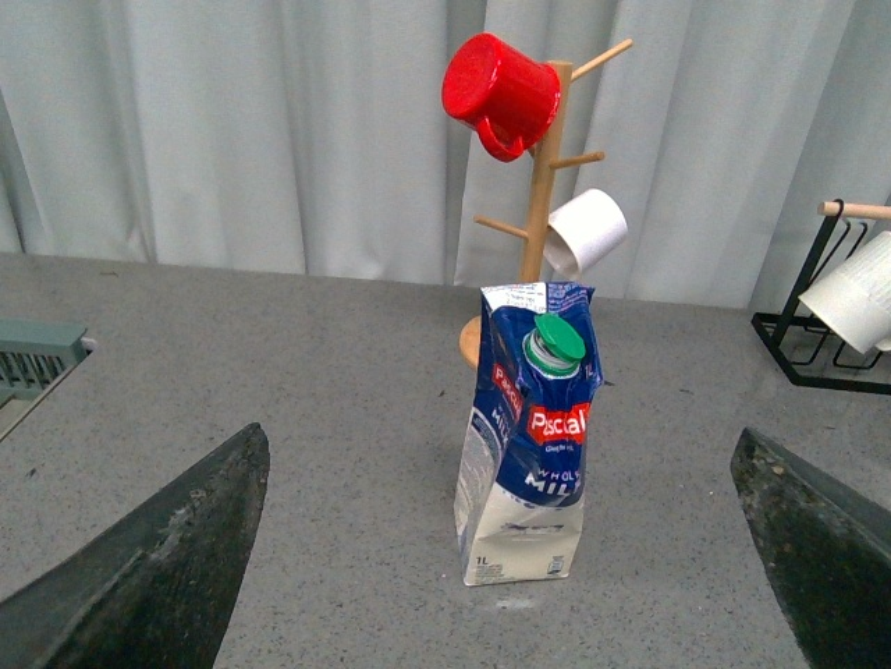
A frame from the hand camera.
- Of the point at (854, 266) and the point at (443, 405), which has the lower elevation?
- The point at (443, 405)
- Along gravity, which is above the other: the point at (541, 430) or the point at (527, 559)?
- The point at (541, 430)
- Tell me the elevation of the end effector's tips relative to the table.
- 27.9 centimeters
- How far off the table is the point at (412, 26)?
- 30.1 centimeters
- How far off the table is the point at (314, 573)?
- 0.0 centimeters
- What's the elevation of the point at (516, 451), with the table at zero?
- 13.6 centimeters
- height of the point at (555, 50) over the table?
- 28.7 centimeters
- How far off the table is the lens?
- 35.0 centimeters
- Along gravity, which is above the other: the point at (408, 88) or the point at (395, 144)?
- The point at (408, 88)
